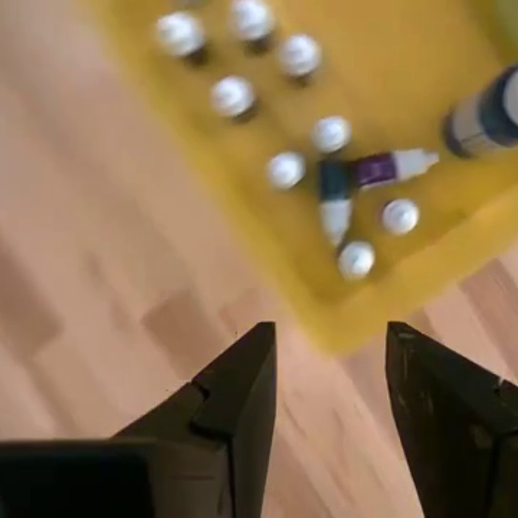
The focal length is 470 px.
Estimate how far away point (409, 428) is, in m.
0.087
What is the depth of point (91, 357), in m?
0.298
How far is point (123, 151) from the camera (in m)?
0.285
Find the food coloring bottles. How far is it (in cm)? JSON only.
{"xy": [327, 133], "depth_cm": 24.3}
